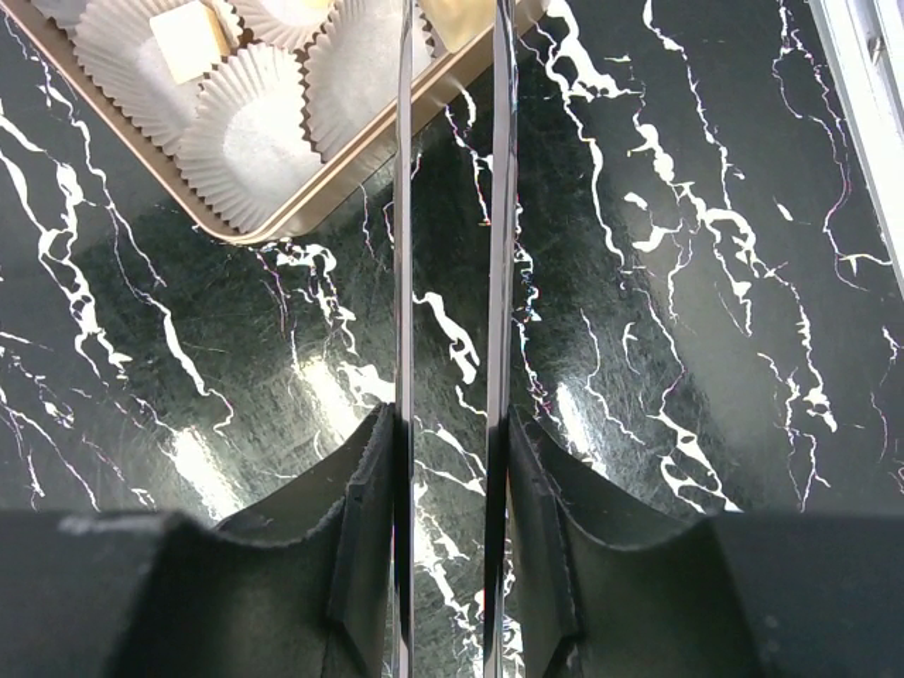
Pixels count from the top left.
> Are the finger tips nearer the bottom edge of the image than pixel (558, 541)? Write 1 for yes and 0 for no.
0
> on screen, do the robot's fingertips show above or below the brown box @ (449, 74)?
below
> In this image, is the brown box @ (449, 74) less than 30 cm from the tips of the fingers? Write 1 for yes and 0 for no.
1
